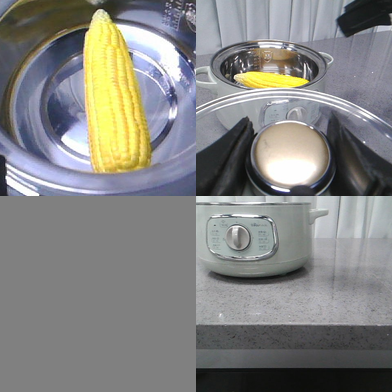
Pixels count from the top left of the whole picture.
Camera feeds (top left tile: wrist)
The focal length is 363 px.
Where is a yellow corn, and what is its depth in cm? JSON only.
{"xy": [112, 97], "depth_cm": 30.0}
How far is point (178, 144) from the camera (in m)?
0.323
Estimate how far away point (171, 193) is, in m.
0.231
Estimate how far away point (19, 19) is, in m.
0.335
